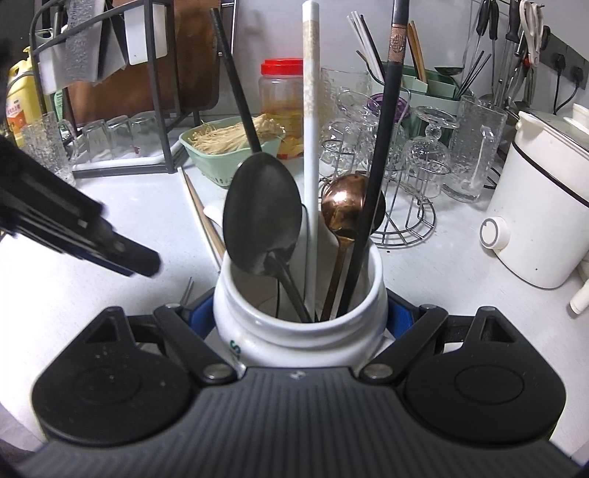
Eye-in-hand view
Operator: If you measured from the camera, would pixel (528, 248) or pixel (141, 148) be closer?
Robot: Pixel (528, 248)
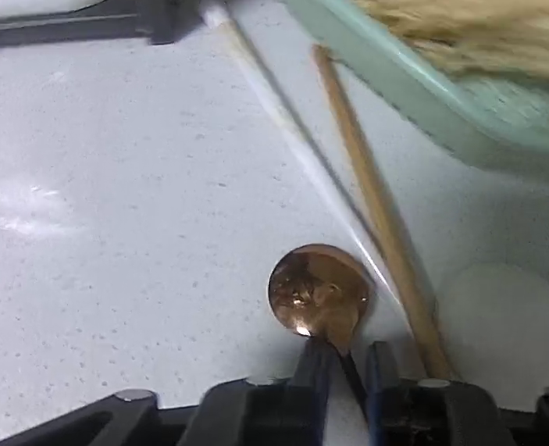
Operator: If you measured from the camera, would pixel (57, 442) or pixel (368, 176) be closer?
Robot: Pixel (57, 442)
